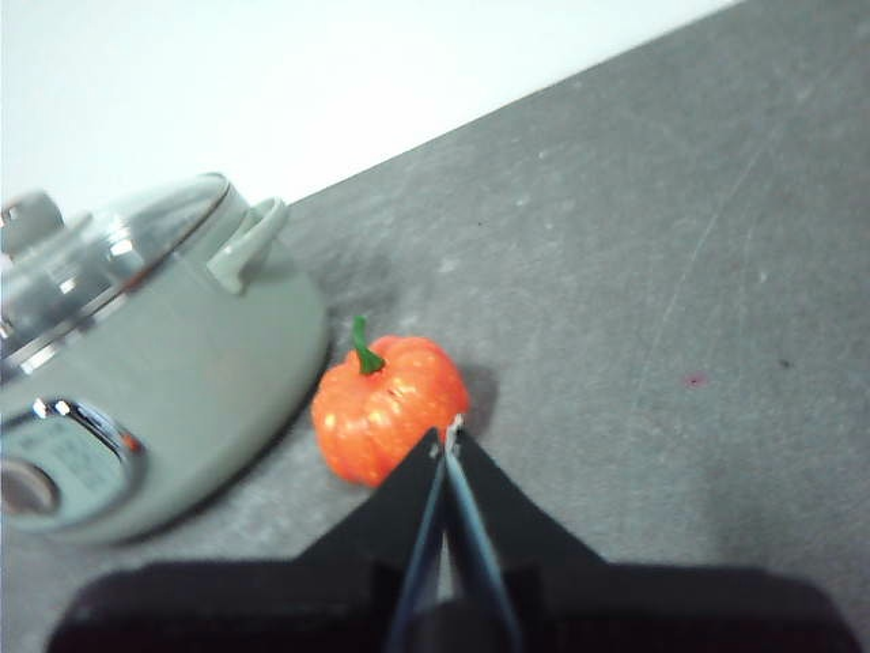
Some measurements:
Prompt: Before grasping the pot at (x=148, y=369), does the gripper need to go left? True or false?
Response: True

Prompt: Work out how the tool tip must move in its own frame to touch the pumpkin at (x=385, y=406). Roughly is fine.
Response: Left by 3cm, down by 7cm, forward by 14cm

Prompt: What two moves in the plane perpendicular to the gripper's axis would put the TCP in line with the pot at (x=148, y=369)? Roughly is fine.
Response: Left by 16cm, down by 7cm

